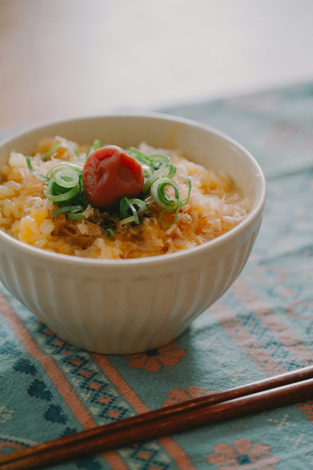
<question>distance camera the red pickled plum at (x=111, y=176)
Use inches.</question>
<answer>11.3</answer>
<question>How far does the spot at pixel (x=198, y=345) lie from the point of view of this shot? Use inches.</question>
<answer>12.6</answer>
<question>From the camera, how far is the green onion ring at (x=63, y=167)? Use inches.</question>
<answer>12.2</answer>
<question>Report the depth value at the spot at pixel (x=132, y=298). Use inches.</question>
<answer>10.5</answer>
